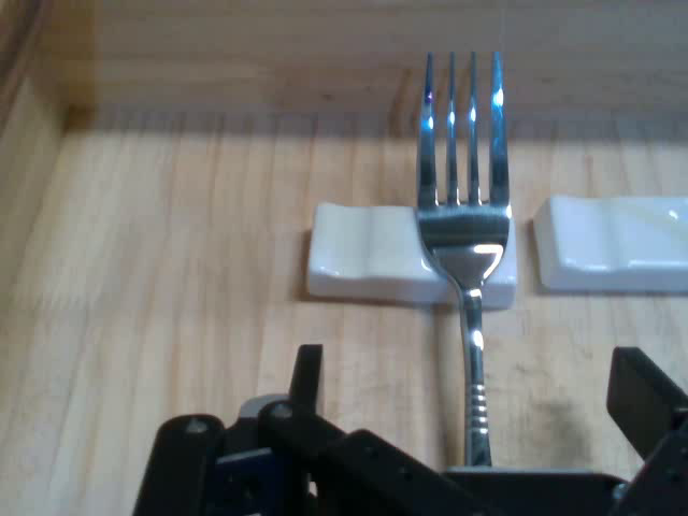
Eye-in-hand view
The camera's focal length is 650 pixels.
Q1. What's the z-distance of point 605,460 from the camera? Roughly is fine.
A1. 21 cm

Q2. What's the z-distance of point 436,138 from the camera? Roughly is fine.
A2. 26 cm

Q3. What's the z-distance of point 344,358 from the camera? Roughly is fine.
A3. 23 cm

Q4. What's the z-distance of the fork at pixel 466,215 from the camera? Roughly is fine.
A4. 23 cm

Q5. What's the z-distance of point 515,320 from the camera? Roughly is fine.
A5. 23 cm

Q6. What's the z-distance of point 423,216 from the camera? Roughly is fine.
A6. 23 cm

